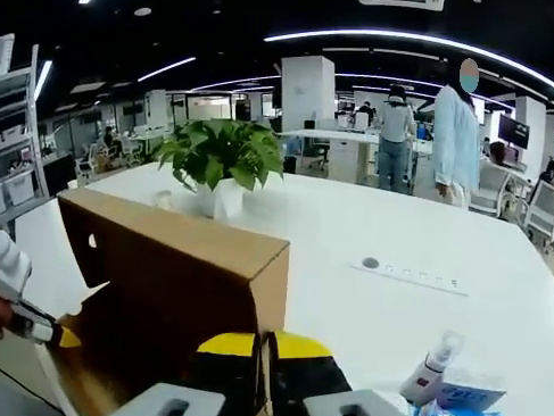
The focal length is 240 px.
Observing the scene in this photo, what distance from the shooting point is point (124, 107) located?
5064mm

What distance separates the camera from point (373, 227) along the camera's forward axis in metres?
0.662

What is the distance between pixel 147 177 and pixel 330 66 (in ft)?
17.358

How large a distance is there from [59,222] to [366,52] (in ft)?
19.739

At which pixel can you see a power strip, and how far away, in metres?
(406,275), 0.455 metres

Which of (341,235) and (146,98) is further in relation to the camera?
(146,98)

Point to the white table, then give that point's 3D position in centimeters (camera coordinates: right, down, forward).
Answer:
(435,232), at (49.4, 7.1, 62.9)

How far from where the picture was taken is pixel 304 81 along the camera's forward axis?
490.5 cm

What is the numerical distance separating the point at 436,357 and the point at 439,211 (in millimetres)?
774

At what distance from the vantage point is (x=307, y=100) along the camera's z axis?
5034 millimetres

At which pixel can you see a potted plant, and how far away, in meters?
(220, 157), 0.617 meters

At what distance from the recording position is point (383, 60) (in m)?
4.680

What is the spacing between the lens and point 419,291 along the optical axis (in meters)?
0.403

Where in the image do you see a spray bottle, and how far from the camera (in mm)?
(433,368), 175 mm

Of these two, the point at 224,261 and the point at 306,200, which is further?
the point at 306,200

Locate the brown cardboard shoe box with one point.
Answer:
[174,277]

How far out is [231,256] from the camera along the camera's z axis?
9.5 centimetres

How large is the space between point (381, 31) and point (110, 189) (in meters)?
4.168

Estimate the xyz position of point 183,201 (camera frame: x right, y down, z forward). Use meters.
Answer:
(-0.347, -0.025, 0.848)

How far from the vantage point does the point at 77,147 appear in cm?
434.4

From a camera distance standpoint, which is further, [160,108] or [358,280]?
[160,108]

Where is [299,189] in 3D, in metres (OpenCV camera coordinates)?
(0.093, -0.077, 0.978)
